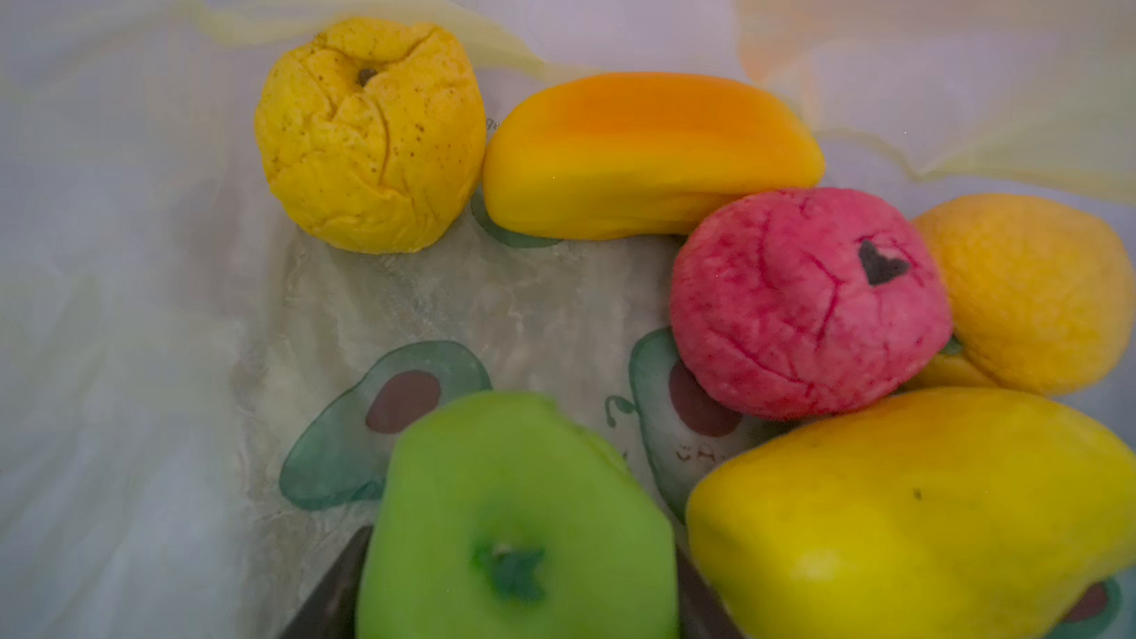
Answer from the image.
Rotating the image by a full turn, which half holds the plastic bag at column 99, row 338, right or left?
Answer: Left.
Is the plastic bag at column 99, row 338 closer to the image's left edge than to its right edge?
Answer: Yes.
